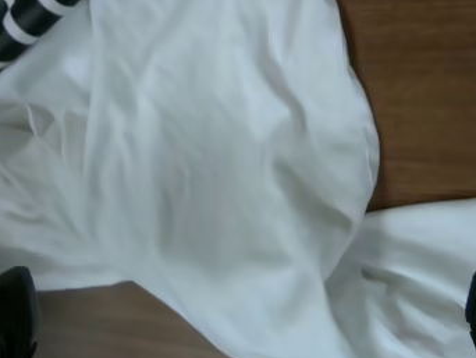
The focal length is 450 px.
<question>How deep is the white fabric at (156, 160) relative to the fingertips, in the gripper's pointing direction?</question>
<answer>About 18.9cm</answer>
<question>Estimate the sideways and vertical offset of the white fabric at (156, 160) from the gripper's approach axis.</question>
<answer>7.0cm to the left; 7.4cm down</answer>
